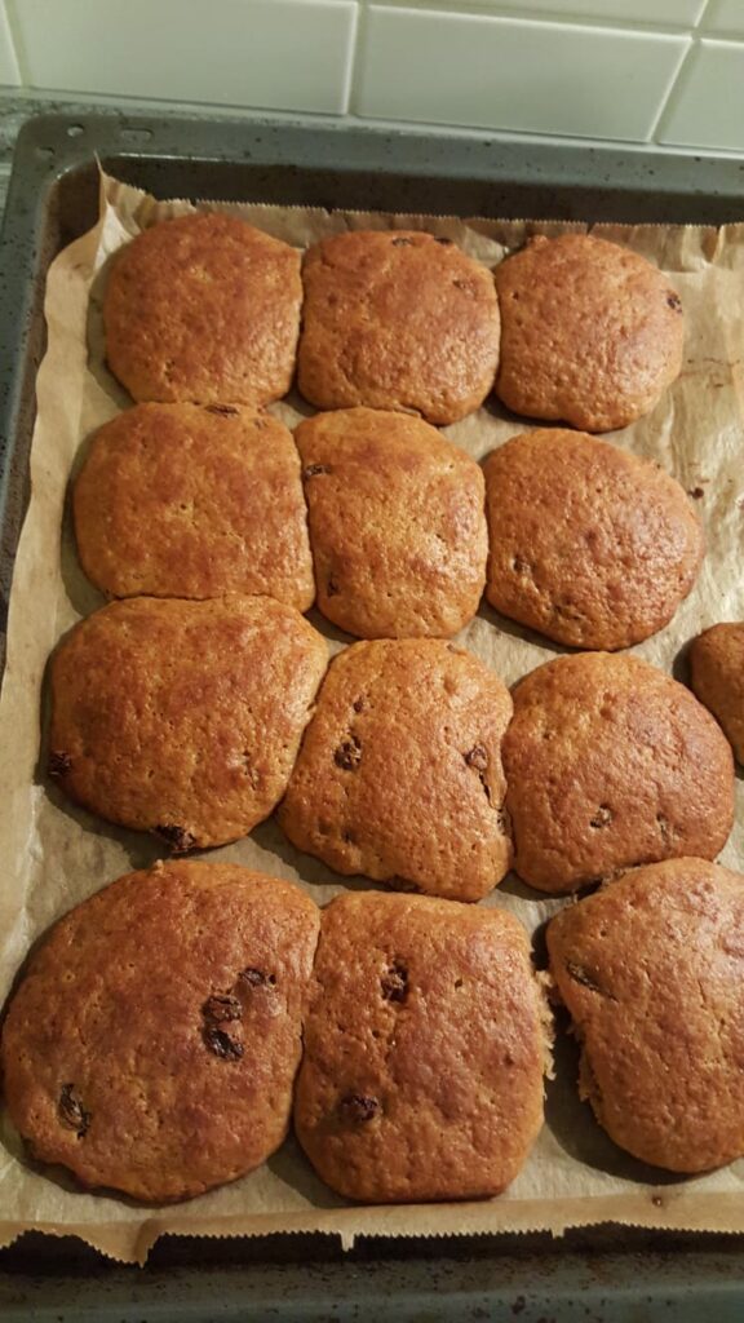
closer: the spot at pixel x=720, y=221 or the baked cookie at pixel x=421, y=1051: the baked cookie at pixel x=421, y=1051
sensor-to-spot at pixel x=346, y=51 distance: 55.8 cm
camera range to the spot at pixel x=355, y=1025: 43.2 cm
depth of the spot at pixel x=97, y=1047: 42.6 cm
